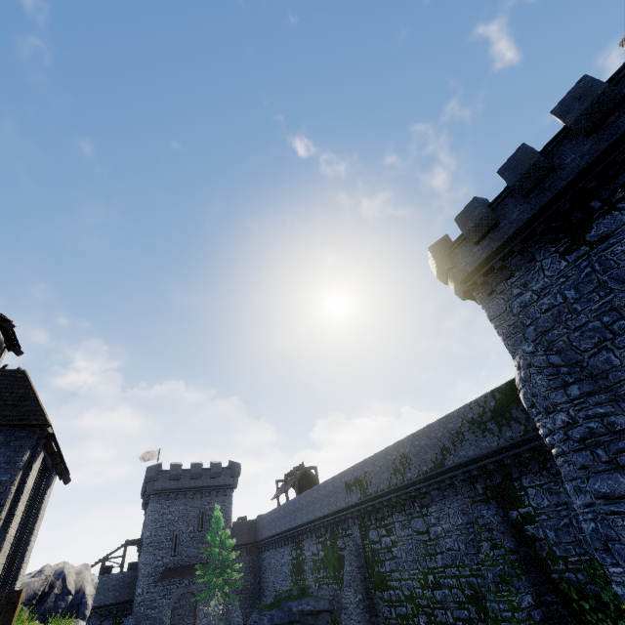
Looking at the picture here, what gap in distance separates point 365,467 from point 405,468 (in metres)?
4.46

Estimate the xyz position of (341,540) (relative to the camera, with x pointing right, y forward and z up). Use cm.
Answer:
(239, 2588, -1888)

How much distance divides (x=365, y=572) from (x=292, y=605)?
605 centimetres

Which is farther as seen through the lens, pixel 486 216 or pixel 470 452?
pixel 470 452

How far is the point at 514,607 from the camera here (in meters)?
12.5

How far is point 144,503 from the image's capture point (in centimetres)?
4309

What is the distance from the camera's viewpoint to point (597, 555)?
9.05m

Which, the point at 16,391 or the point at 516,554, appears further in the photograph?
the point at 516,554

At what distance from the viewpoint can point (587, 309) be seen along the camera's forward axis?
10695 millimetres

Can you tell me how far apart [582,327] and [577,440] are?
3.76 metres

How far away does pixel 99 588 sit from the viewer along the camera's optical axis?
33.8 metres

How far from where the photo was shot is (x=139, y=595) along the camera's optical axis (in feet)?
107

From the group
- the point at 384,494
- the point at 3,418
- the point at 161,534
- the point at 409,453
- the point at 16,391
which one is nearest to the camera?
the point at 3,418

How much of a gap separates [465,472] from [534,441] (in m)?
4.24

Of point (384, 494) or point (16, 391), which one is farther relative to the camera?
point (384, 494)

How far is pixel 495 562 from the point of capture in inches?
540

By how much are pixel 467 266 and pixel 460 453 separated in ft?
33.1

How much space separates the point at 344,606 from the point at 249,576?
79.7 feet

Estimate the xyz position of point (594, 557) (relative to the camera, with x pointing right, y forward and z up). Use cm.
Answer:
(1066, 1182, -925)

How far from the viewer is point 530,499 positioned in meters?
14.0

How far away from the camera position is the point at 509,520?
14680 millimetres

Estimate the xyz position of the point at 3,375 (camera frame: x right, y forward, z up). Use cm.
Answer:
(-1339, 1354, -273)

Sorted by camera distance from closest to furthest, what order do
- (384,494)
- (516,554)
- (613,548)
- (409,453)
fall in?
(613,548) → (516,554) → (409,453) → (384,494)
